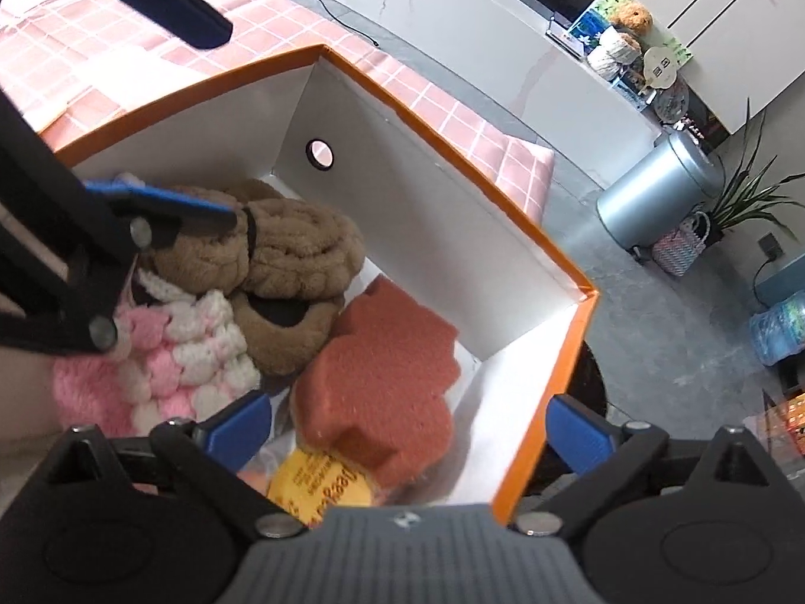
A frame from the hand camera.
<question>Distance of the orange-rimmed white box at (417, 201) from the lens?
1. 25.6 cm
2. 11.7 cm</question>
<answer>1. 25.6 cm</answer>
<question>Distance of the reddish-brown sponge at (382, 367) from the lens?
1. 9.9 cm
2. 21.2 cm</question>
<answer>2. 21.2 cm</answer>
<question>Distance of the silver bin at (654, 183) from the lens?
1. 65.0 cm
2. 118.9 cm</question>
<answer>2. 118.9 cm</answer>
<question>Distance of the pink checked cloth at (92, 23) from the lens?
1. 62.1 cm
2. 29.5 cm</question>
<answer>2. 29.5 cm</answer>
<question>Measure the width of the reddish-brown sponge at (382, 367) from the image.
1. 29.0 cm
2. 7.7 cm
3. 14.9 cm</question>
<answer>2. 7.7 cm</answer>
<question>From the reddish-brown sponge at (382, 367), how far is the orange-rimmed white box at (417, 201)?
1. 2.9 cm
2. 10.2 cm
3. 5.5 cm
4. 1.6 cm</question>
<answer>2. 10.2 cm</answer>
